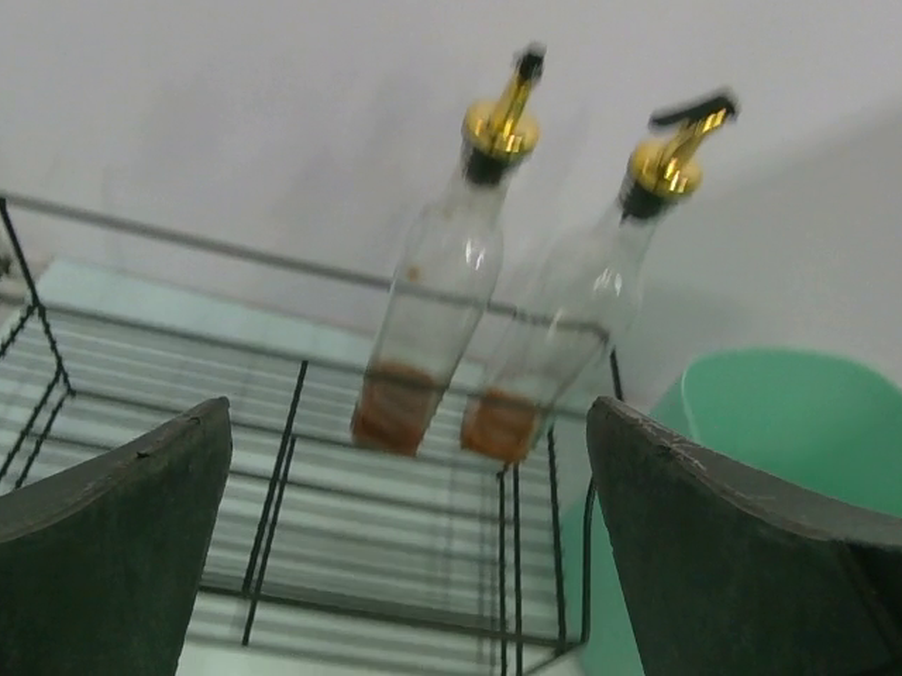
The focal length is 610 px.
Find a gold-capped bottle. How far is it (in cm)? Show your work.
Position in the image: (448, 266)
Endpoints: (412, 231), (500, 265)
Size in the image = sqrt((500 - 412)**2 + (265 - 231)**2) = 94 px
Physical size ~ 5.1 cm
Depth = focal length * physical size / size in the image = 610 * 5.1 / 94 = 33.1 cm
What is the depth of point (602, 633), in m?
0.473
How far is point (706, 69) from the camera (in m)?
0.440
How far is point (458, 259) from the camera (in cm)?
31.6
